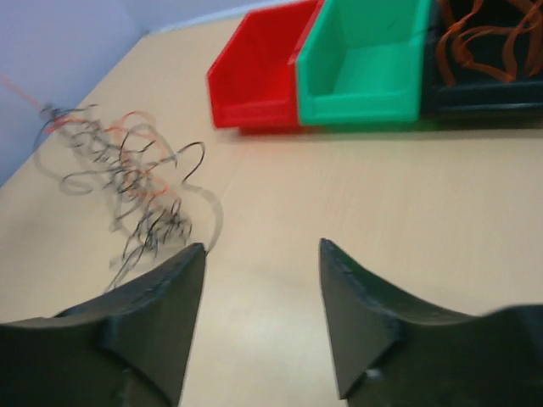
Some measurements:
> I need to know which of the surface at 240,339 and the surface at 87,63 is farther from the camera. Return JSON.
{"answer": "surface at 87,63"}
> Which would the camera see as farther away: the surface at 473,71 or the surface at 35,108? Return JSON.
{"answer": "surface at 35,108"}
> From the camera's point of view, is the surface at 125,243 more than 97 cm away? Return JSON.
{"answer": false}
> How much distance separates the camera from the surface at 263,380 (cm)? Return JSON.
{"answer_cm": 25.1}
